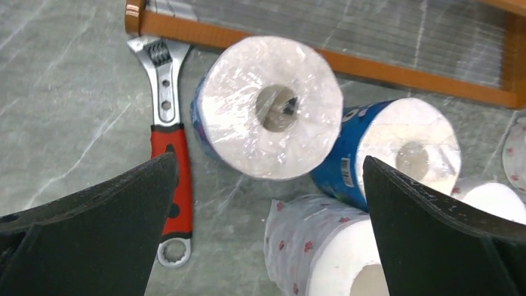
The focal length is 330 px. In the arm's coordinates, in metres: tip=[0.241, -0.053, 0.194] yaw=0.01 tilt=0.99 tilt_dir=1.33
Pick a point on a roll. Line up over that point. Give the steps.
Roll: at (266, 109)
Going straight down, the gripper lands at: (231, 154)
Error right in the picture ~ 0.025 m
Error up in the picture ~ 0.032 m
Picture right, in the arm's axes = (cos(yaw), sin(yaw)) = (cos(0.01), sin(0.01)) = (1.000, 0.010)
Picture up, in the arm's axes = (-sin(yaw), cos(yaw)) = (-0.010, 1.000)
Move = error right * picture right + error up * picture up = 0.025 * (1.000, 0.010) + 0.032 * (-0.010, 1.000) = (0.025, 0.032) m
Target = tip + move = (0.241, -0.053) + (0.025, 0.032) = (0.266, -0.021) m
Distance to move = sqrt(0.025**2 + 0.032**2) = 0.041 m
Already lined up (within 0.02 m)? 0.041 >= 0.02, so no
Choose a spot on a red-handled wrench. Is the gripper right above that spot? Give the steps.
Red-handled wrench: at (161, 53)
Going straight down, the gripper lands at: (231, 154)
Error right in the picture ~ -0.047 m
Error up in the picture ~ 0.088 m
Picture right, in the arm's axes = (cos(yaw), sin(yaw)) = (cos(0.01), sin(0.01)) = (1.000, 0.010)
Picture up, in the arm's axes = (-sin(yaw), cos(yaw)) = (-0.010, 1.000)
Move = error right * picture right + error up * picture up = -0.047 * (1.000, 0.010) + 0.088 * (-0.010, 1.000) = (-0.048, 0.088) m
Target = tip + move = (0.241, -0.053) + (-0.048, 0.088) = (0.193, 0.035) m
Distance to move = sqrt((-0.048)**2 + 0.088**2) = 0.100 m
Lined up (within 0.02 m)? 0.100 >= 0.02, so no
